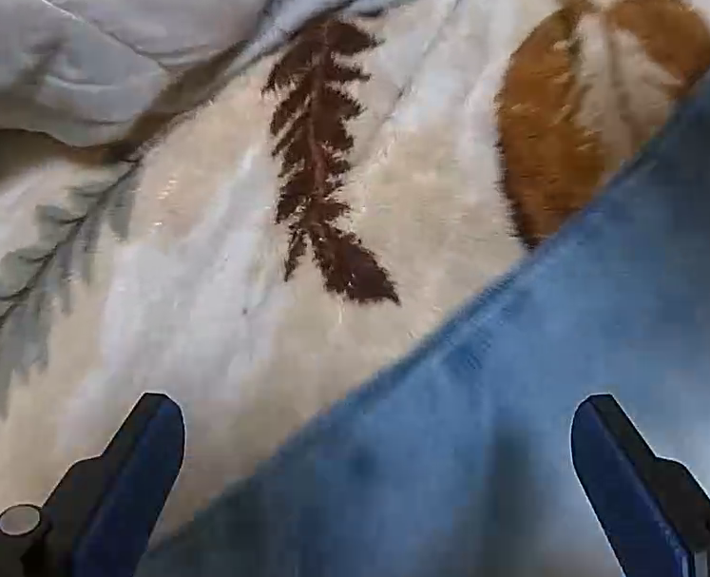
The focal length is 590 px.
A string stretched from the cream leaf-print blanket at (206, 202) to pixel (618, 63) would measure 16 cm.
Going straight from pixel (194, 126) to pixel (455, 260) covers 11 cm.
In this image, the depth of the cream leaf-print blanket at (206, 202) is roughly 20 cm.
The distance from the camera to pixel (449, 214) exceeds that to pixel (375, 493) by 3 cm.
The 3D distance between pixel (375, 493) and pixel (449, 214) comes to 9 cm.
